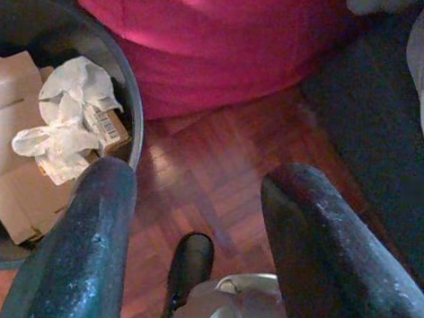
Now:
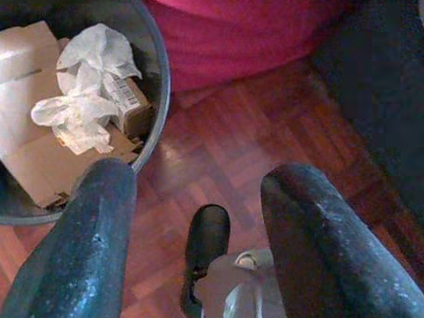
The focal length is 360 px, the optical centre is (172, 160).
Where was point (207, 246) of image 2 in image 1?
[189, 275]
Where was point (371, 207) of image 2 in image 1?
hidden
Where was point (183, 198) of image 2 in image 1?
[167, 225]
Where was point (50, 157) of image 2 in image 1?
[30, 188]
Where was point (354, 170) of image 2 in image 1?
hidden
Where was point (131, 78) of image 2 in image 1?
[113, 110]
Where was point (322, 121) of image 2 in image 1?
[310, 150]
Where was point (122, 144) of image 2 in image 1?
hidden
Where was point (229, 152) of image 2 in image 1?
[215, 179]
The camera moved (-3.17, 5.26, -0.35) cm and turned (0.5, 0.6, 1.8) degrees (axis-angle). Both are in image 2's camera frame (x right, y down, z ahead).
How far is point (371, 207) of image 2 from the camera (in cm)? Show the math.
Same point in image 1: hidden, so can't triangulate
Estimated depth ≈ 65.3 cm
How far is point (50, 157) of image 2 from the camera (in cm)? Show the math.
Same point in image 1: (30, 188)
Lens distortion: small
Without the rotation = (30, 188) rotated by (-0.5, -0.6, -1.8) degrees = (27, 196)
Disparity in y = 196 − 157 = 39 px
Pixels from centre = 196 − 160 = 36 px
Depth = (focal length × move down − pixels from centre × move ahead) / disparity = (360 × 5.26 − 36 × (-0.35)) / 39 = (1893.6 − (-12.6)) / 39 = 1906.2 / 39 = 48.9 cm
